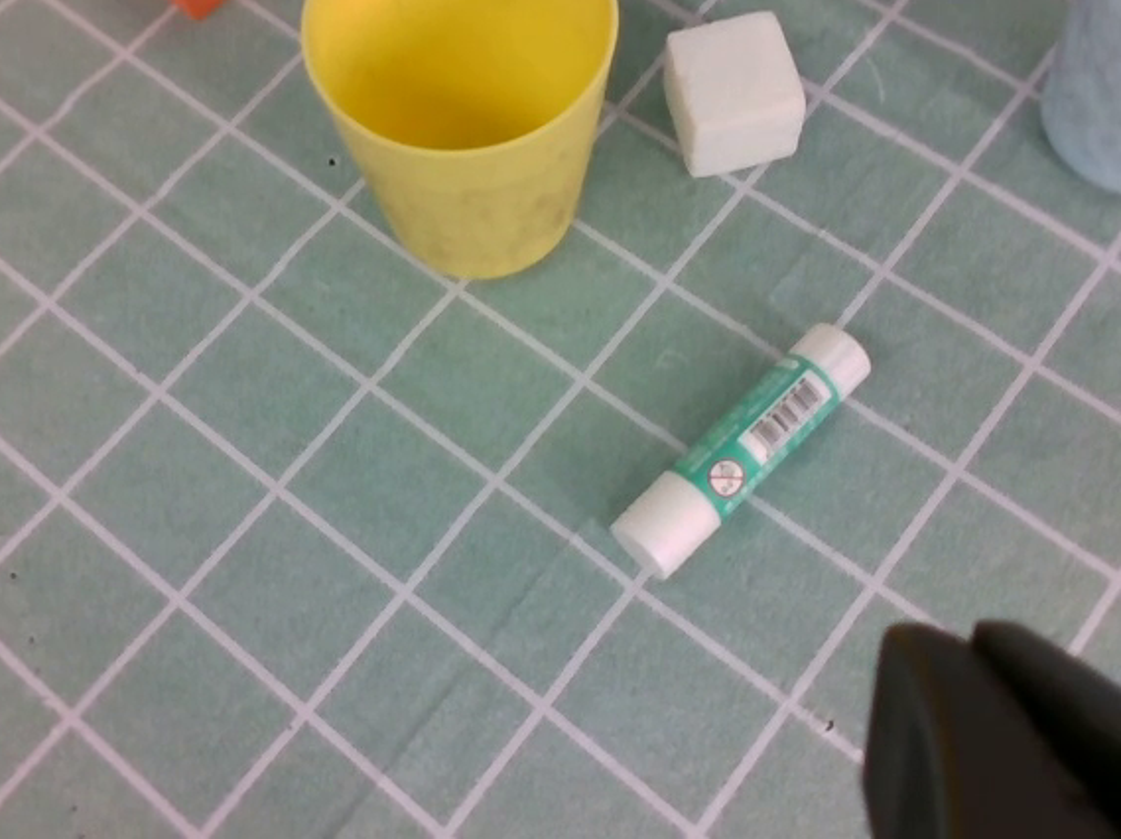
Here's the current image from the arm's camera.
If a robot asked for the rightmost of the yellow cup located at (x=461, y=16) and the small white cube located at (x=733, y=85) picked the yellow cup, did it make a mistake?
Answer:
yes
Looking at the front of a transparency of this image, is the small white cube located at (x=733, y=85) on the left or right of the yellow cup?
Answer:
right
